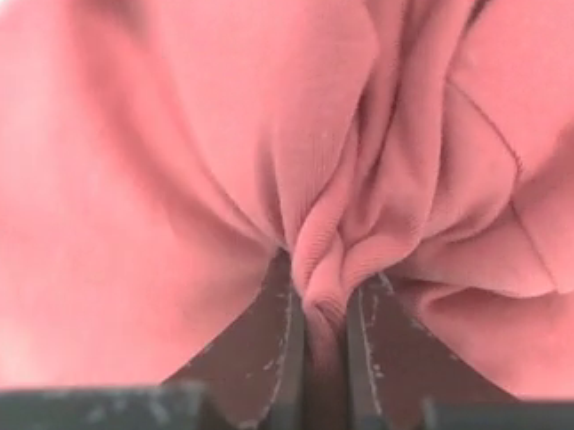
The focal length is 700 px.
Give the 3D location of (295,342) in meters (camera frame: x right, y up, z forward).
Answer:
(0.001, -0.017, 0.095)

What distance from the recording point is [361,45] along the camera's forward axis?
13.4cm

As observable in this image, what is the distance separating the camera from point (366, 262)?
0.128m

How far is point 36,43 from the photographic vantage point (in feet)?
0.528

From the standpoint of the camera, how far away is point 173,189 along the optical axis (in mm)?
157

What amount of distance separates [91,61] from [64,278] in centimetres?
5.1

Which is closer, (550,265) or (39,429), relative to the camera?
(39,429)

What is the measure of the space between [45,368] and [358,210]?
9.1 cm

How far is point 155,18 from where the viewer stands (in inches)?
6.08

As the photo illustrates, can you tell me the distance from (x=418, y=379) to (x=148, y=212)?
0.304ft

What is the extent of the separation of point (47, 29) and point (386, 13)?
0.255 feet

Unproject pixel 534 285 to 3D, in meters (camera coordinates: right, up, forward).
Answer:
(0.053, -0.015, 0.145)

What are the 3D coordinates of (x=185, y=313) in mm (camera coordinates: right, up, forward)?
(-23, -22, 160)

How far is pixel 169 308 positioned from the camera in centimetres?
16.1

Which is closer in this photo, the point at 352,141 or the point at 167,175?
the point at 352,141

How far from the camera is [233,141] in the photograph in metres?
0.145

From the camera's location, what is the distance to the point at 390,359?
0.086 meters

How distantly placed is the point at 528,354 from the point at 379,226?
0.057m

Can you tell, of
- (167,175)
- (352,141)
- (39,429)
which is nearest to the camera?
(39,429)

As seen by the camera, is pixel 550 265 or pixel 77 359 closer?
pixel 550 265

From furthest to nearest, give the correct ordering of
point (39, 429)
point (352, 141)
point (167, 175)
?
point (167, 175), point (352, 141), point (39, 429)

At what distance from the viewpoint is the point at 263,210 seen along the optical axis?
144 mm
